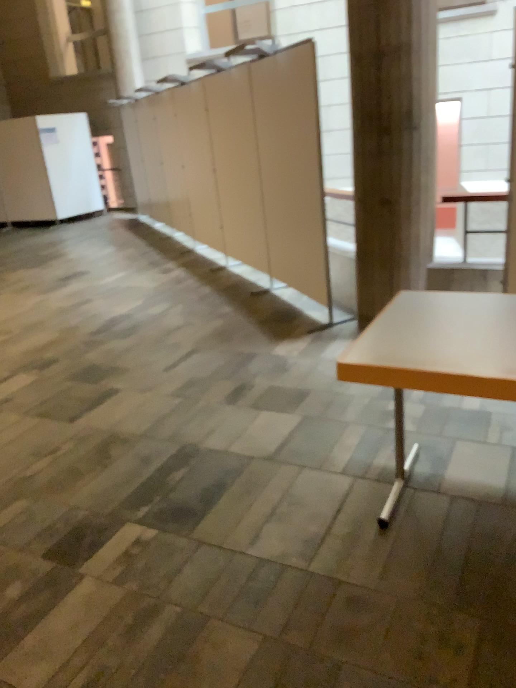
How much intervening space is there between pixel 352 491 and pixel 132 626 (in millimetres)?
1040

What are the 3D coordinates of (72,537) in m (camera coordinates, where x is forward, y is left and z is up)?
(2.35, 0.76, -0.79)

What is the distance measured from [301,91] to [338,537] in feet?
10.3

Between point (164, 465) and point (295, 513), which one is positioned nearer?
point (295, 513)

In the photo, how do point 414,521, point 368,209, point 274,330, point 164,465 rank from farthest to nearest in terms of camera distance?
point 274,330, point 368,209, point 164,465, point 414,521

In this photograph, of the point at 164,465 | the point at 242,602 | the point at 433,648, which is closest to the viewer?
the point at 433,648

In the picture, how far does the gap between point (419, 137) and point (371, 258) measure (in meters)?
0.83

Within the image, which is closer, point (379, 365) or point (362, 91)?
point (379, 365)

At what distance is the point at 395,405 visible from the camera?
2441 millimetres

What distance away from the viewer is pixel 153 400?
3.50m

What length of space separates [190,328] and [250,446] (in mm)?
1935

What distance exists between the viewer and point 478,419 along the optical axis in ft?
9.68

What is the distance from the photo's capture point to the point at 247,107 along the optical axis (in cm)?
496

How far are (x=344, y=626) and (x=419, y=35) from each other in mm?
3179

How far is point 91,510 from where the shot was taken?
251cm

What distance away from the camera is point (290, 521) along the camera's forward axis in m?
2.32

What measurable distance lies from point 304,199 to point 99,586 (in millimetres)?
3179

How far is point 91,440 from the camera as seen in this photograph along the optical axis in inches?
121

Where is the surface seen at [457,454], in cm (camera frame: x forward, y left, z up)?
(264, -90, -51)

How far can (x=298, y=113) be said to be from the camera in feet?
13.8

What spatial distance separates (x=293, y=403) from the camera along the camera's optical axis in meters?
3.29

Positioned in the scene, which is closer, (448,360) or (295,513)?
(448,360)

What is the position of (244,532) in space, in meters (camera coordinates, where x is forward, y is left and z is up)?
(2.29, 0.06, -0.75)
